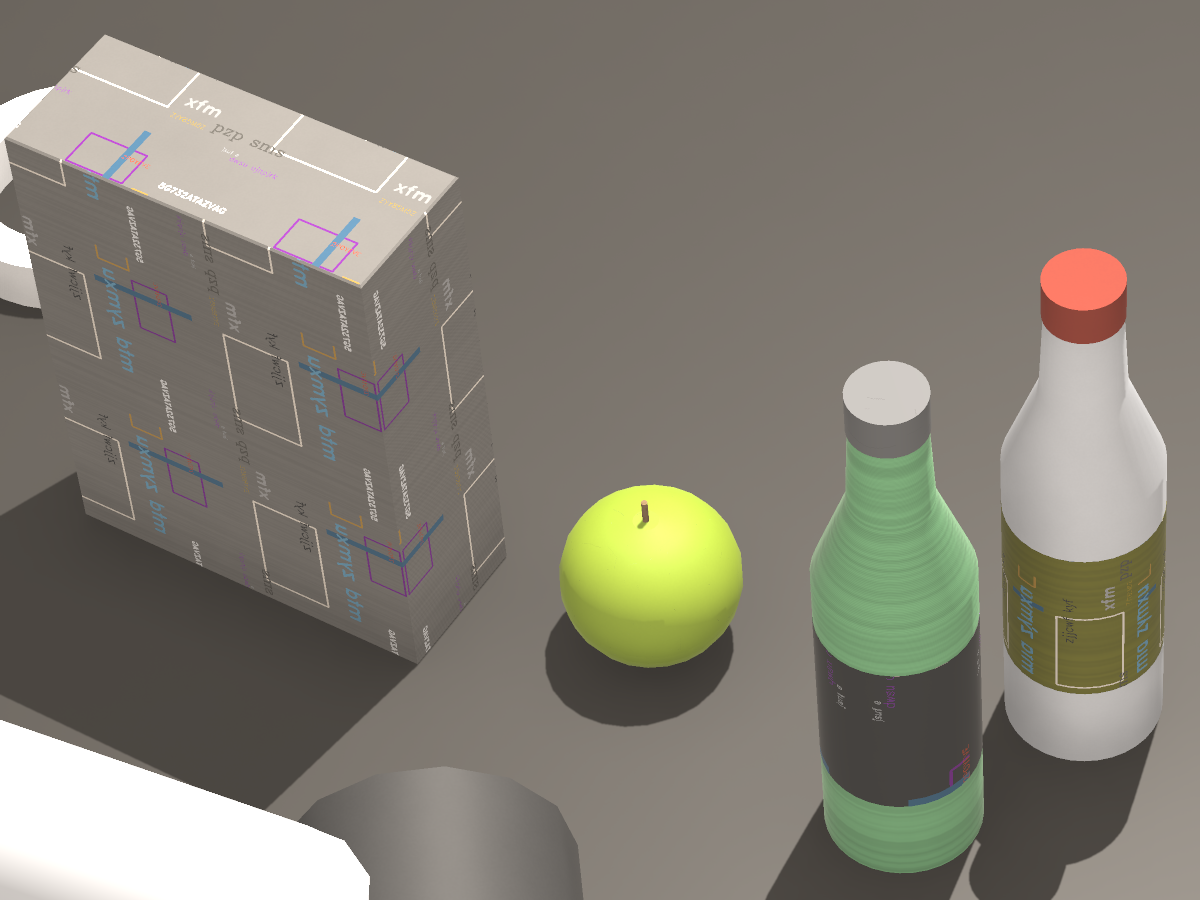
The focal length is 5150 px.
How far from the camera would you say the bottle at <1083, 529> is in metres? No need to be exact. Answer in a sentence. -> The camera sees the bottle at <1083, 529> at a depth of 1.8 m.
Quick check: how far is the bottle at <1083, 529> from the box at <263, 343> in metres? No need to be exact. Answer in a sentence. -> The distance of the bottle at <1083, 529> from the box at <263, 343> is about 0.3 m.
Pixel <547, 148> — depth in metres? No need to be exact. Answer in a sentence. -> The distance from the camera to pixel <547, 148> is 2.2 m.
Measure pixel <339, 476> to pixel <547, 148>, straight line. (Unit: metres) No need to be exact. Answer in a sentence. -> Between pixel <339, 476> and pixel <547, 148>, the distance is 0.3 m.
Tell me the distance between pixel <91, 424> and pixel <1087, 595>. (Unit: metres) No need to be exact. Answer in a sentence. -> Measured point to point, pixel <91, 424> and pixel <1087, 595> are 0.4 m apart.
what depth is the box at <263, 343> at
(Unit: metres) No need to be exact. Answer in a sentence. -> The box at <263, 343> is at a depth of 1.9 m.
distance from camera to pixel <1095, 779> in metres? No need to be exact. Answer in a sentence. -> Measured from the camera, pixel <1095, 779> is 1.9 m away.
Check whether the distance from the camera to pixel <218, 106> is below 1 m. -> No.
